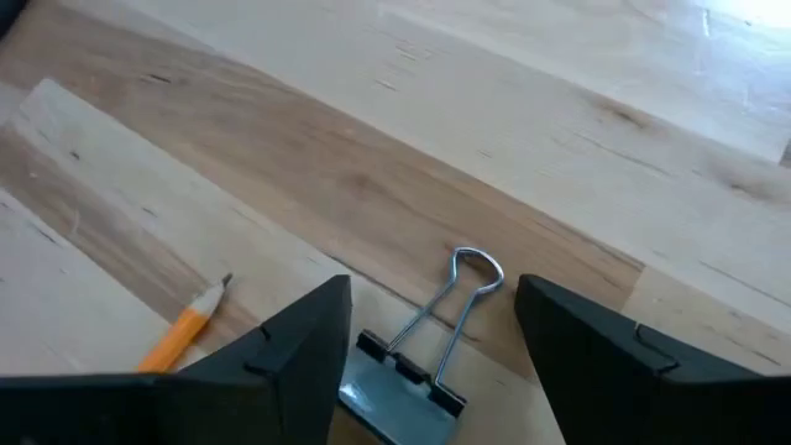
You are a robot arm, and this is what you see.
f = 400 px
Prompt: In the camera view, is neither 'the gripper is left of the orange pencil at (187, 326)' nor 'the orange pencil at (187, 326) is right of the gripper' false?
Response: no

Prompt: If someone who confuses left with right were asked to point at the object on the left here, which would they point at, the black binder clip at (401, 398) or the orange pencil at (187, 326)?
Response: the black binder clip

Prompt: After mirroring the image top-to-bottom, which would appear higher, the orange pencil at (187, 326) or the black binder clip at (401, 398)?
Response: the black binder clip

